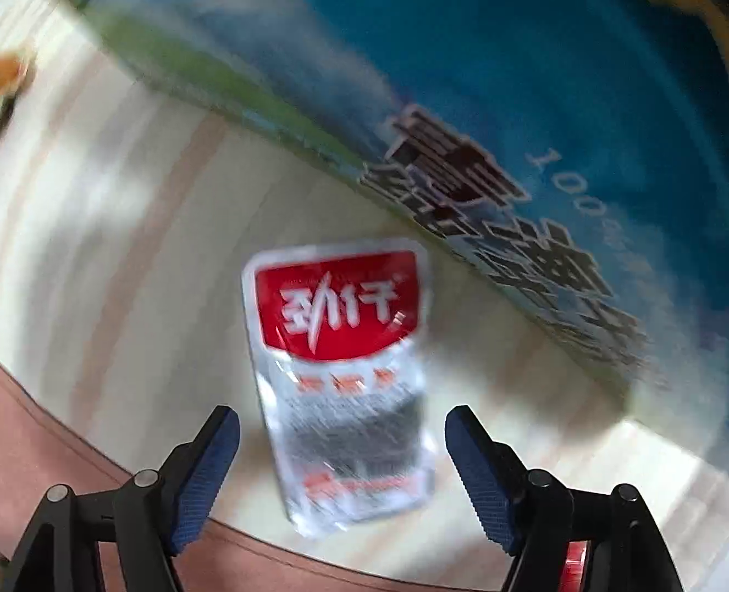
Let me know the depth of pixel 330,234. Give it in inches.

6.4 inches.

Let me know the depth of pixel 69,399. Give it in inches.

5.6 inches.

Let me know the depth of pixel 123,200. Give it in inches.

5.6 inches.

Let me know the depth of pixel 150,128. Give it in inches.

5.5 inches.

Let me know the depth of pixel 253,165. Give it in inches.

6.0 inches.

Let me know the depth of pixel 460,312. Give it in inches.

6.9 inches.

